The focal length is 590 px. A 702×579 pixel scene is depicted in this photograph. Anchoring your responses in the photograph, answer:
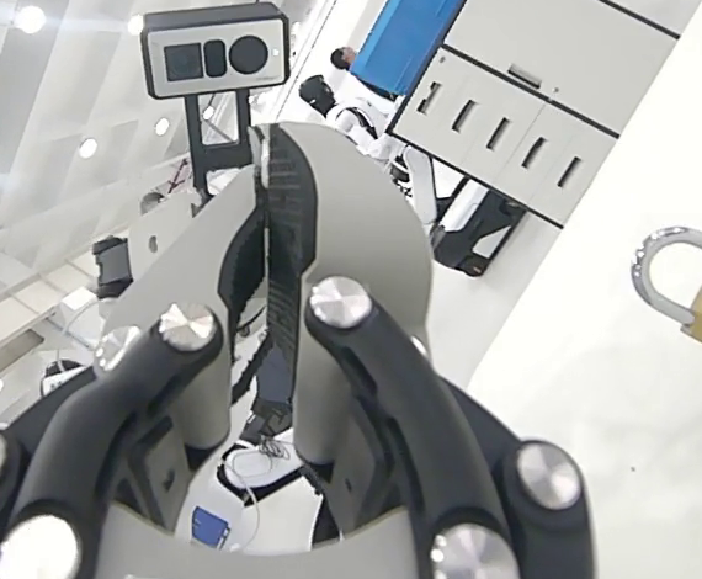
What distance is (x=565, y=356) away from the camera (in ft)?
1.54

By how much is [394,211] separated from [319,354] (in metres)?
0.04

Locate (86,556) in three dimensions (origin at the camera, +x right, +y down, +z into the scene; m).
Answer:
(-0.032, 0.033, 0.074)

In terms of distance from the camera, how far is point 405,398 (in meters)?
0.09

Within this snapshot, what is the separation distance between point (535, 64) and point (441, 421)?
2121 millimetres

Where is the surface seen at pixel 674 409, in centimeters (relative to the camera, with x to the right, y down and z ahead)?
(15.8, 5.6, 33.3)

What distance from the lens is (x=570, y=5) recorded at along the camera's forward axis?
190.5cm

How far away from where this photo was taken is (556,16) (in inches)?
75.65

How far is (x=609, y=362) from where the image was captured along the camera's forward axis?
0.41 metres

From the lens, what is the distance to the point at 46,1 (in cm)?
442.1

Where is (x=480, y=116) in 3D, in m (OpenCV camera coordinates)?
(0.466, -0.596, 2.064)

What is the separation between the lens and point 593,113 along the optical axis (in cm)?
200.3

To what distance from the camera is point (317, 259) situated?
0.11 m

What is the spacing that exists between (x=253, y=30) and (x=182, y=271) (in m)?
0.20

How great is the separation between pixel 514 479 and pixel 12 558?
0.07 metres

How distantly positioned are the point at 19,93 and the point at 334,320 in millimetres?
5801

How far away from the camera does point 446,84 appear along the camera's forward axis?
6.698 ft
